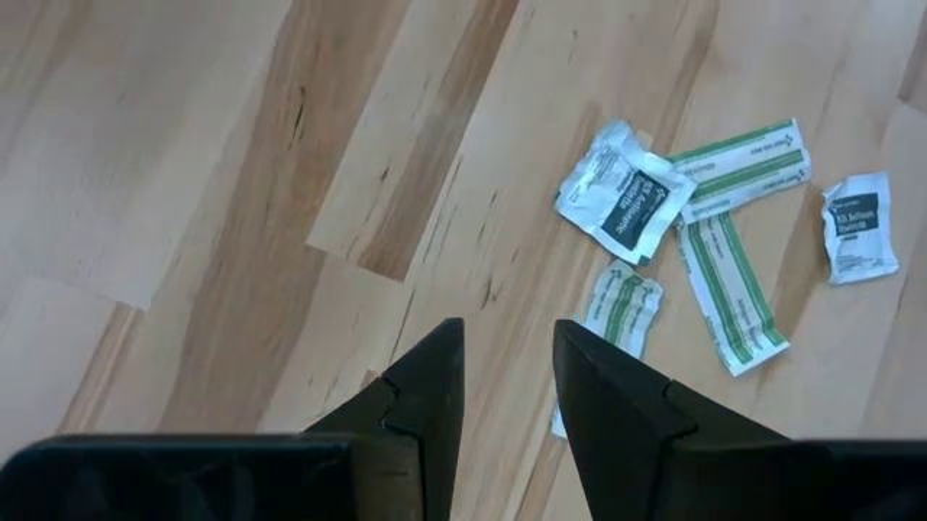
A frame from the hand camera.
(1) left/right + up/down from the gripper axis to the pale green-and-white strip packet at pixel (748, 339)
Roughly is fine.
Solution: 134 mm right, 62 mm down
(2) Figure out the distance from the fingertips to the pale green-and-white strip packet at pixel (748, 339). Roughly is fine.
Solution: 187 mm
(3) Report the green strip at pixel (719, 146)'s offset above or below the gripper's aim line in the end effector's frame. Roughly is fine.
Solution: 30 mm up
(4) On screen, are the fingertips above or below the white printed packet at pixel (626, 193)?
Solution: below
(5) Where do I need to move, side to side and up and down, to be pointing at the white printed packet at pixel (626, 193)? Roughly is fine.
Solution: 65 mm right, 11 mm up
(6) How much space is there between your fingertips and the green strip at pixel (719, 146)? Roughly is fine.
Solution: 193 mm
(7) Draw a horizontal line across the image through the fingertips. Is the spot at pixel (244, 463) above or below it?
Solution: below
